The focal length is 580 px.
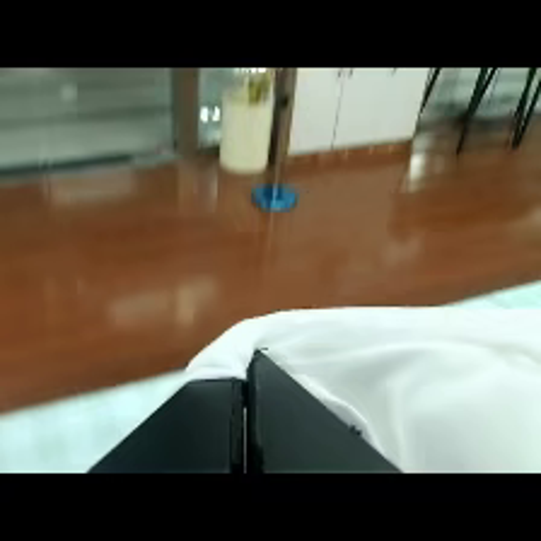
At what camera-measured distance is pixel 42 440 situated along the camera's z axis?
765 millimetres

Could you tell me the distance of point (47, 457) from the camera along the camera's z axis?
29.38 inches

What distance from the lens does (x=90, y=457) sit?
75.3cm

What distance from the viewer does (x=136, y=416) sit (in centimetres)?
81.1
